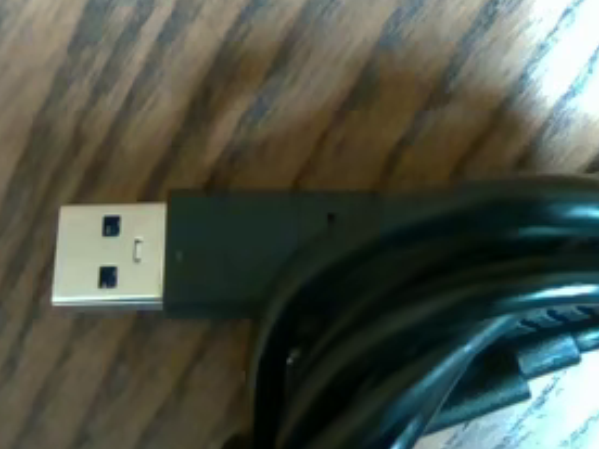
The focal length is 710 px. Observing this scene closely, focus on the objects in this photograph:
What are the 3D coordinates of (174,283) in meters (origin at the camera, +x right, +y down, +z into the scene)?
(-0.015, 0.007, 0.084)

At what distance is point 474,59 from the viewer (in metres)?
0.08

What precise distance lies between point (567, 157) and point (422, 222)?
25mm

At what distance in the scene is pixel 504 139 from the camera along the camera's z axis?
0.276 ft

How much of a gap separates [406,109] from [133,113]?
0.03 m

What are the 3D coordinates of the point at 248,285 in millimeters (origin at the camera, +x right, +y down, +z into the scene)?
(-6, 7, 84)

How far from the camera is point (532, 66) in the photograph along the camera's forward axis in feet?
0.27

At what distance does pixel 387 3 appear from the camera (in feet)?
0.26

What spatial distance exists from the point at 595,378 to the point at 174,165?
0.203ft

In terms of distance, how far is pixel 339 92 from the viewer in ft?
0.27

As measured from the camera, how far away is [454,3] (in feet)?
0.26

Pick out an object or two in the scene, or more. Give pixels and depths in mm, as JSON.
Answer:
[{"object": "silver USB plug", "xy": [109, 257], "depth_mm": 86}]

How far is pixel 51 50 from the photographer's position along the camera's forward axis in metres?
0.08

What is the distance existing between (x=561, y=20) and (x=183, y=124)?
4.5cm

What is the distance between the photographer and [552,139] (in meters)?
0.08
